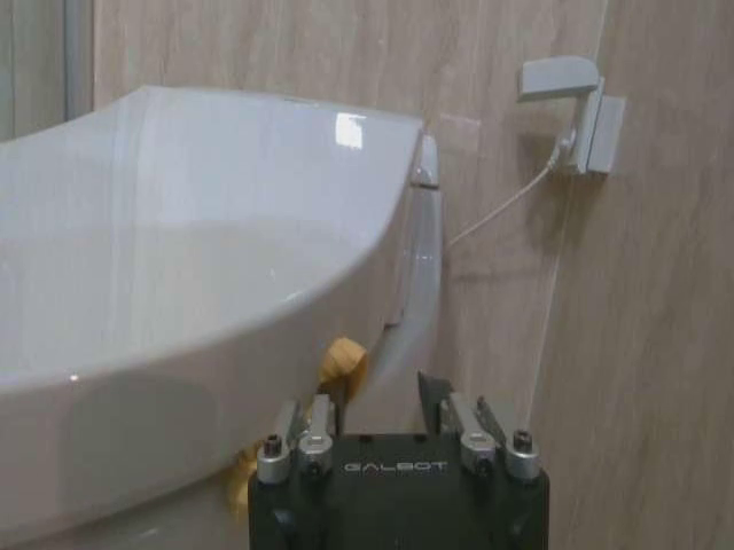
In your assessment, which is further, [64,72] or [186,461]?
[64,72]

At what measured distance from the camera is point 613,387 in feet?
1.748

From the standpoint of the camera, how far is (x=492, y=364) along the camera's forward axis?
2.478ft

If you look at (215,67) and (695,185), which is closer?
(695,185)

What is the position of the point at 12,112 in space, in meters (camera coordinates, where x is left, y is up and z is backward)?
(0.722, 0.252, -0.744)

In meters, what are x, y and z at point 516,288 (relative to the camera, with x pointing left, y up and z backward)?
(-0.284, -0.011, -0.729)

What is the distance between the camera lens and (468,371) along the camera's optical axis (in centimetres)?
76.9

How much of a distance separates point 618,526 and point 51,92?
3.830ft

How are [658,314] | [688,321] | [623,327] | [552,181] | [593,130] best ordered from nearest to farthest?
1. [688,321]
2. [658,314]
3. [623,327]
4. [593,130]
5. [552,181]

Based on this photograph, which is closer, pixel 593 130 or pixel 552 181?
pixel 593 130

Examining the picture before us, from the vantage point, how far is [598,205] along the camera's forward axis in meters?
0.643

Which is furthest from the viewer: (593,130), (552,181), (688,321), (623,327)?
(552,181)

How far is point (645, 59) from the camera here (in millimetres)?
559

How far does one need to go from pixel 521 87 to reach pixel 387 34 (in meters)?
0.286

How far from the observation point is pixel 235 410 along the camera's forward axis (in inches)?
6.60

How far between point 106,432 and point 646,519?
0.532 m

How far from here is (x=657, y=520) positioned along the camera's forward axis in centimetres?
40.9

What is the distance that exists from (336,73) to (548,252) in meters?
0.499

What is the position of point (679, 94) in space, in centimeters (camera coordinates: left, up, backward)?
(-38.8, 17.6, -46.8)

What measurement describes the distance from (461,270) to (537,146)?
0.228 m

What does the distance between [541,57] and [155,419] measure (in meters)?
0.765

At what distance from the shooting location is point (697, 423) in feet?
1.214

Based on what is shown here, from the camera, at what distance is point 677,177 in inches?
17.74
